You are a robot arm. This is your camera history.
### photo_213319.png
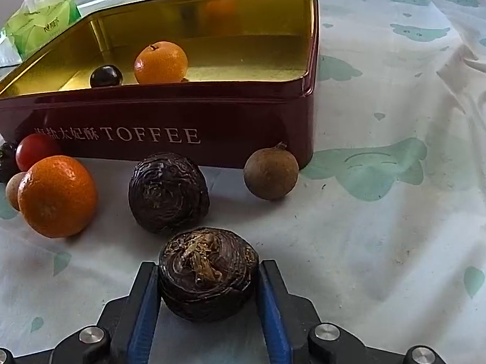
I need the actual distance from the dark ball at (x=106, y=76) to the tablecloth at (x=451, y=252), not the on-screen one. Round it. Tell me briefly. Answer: approx 26 centimeters
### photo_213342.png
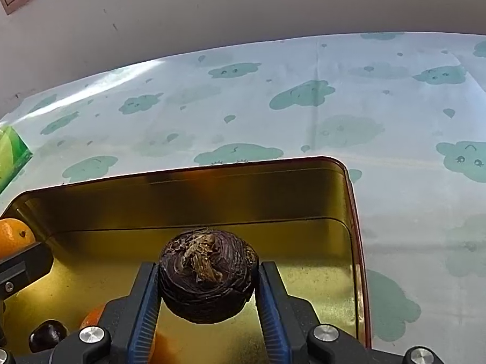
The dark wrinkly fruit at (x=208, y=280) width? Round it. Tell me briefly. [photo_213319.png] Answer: Around 3 centimeters across.
